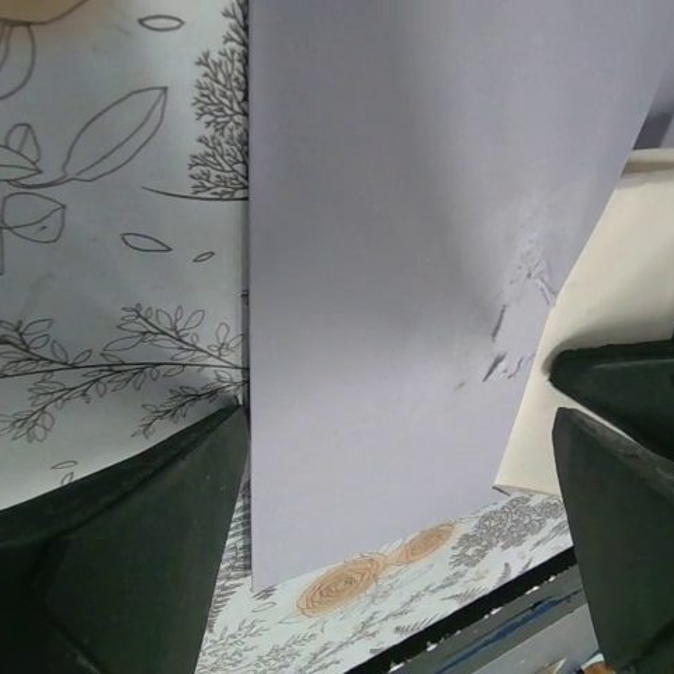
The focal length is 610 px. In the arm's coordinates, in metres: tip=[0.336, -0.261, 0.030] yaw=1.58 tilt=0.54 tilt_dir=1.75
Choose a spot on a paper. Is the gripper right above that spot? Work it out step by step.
Paper: pixel (621, 298)
Where the gripper would land: (357, 368)
Error right in the picture ≈ 0.078 m
Error up in the picture ≈ 0.004 m
Picture right, in the arm's axes = (cos(yaw), sin(yaw)) = (cos(1.58), sin(1.58)) = (-0.009, 1.000)
Picture up, in the arm's axes = (-sin(yaw), cos(yaw)) = (-1.000, -0.009)
Move = error right × picture right + error up × picture up = 0.078 × (-0.009, 1.000) + 0.004 × (-1.000, -0.009) = (-0.005, 0.078) m
Goal = tip + move = (0.336, -0.261) + (-0.005, 0.078) = (0.331, -0.183) m
Distance to move = √((-0.005)² + 0.078²) = 0.078 m
Lined up (within 0.02 m)? 0.078 ≥ 0.02, so no
